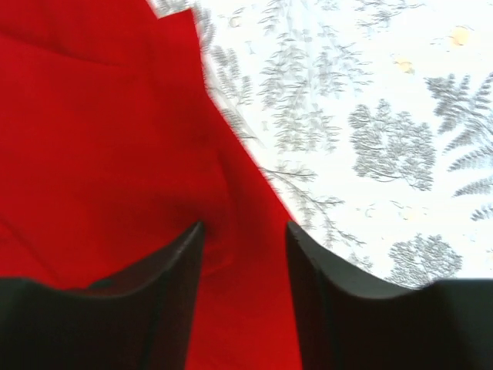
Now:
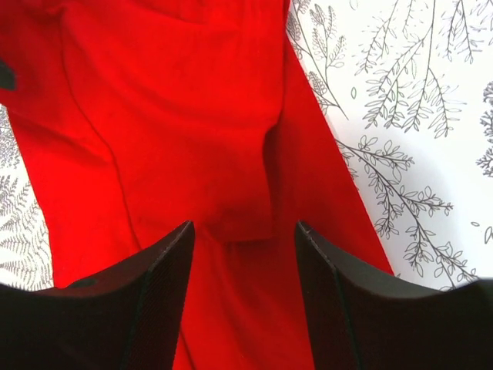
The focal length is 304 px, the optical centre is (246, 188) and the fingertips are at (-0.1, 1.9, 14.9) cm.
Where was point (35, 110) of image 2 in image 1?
out of view
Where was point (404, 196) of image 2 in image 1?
[315, 201]
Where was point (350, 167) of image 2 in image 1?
[273, 187]
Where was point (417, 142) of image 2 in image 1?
[316, 159]
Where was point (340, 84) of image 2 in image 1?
[252, 119]
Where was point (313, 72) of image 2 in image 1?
[227, 109]
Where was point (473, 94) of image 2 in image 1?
[343, 121]
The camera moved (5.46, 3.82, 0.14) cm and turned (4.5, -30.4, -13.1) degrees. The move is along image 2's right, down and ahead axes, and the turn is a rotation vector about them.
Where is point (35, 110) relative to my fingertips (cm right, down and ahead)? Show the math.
Match in image 1: out of view, so can't triangulate
Estimated depth ~ 20.9 cm
Right of the camera ~ -14.8 cm
Down from the camera ~ -5.4 cm
Offset = (right, down, depth) - fingertips = (-14.8, -5.4, 20.9) - (-0.1, 1.9, 14.9) = (-14.7, -7.3, 6.0) cm
Between the fingers? no
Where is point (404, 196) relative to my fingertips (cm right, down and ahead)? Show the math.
Match in image 1: (315, 201)
Lens distortion: small
With the camera's turn undone = (315, 201) rotated by (-4.5, 30.4, 13.1) degrees = (521, 278)
Disparity in x = 521 - 404 = 117 px
Pixels from centre = 521 - 246 = 275 px
Depth = (focal length * move right - pixels from centre * move ahead) / disparity = (304 * 5.46 - 275 * 0.14) / 117 = (1659.84 - 38.5) / 117 = 1621.34 / 117 = 13.9 cm
Right of the camera = (x - centre x) * depth / focal length = (404 - 246) * 13.9 / 304 = 7.2 cm
Down from the camera = (y - centre y) * depth / focal length = (196 - 188) * 13.9 / 304 = 0.4 cm
Offset = (right, down, depth) - fingertips = (7.2, 0.4, 13.9) - (-0.1, 1.9, 14.9) = (7.3, -1.5, -1.0) cm
Between the fingers? no
